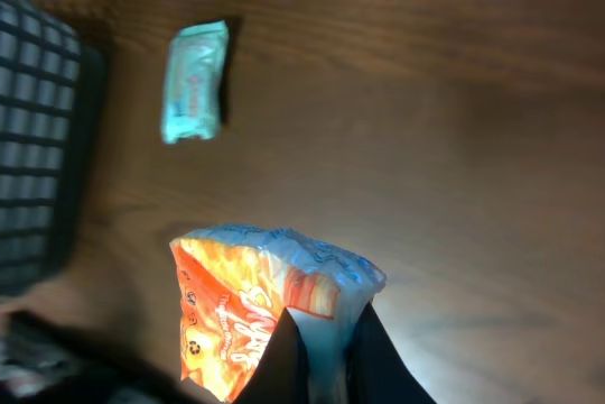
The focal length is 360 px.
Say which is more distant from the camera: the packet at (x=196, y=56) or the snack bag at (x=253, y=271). packet
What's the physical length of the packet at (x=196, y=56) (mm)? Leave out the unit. 117
